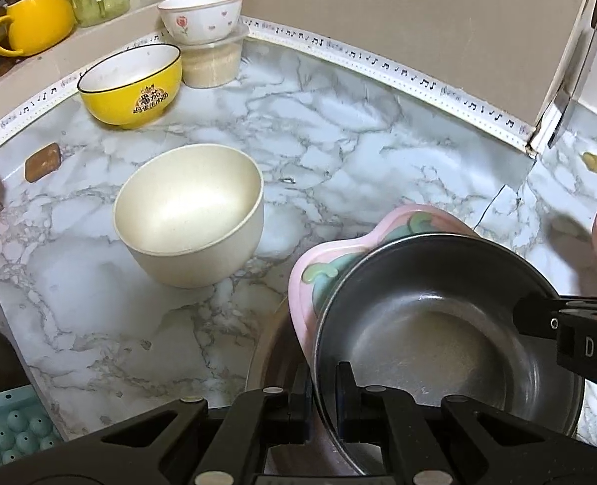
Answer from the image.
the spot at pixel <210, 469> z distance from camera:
5.9 cm
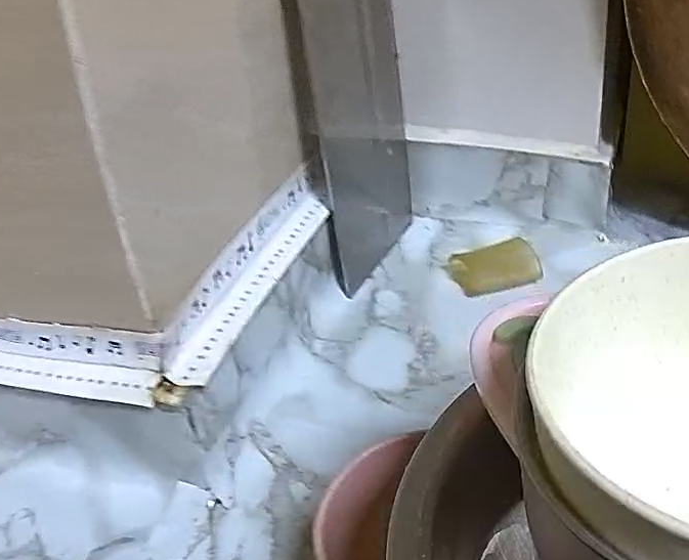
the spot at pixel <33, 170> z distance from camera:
27.1 cm
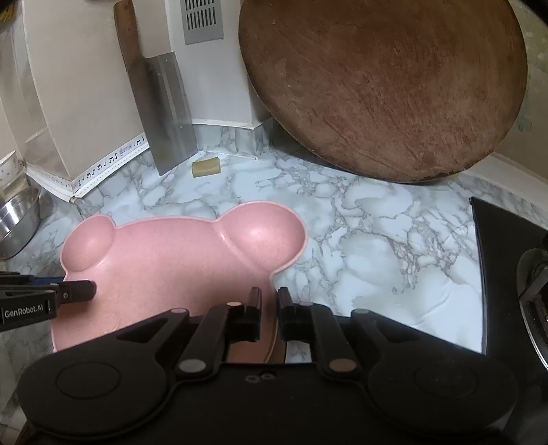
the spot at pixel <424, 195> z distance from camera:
31.6 cm
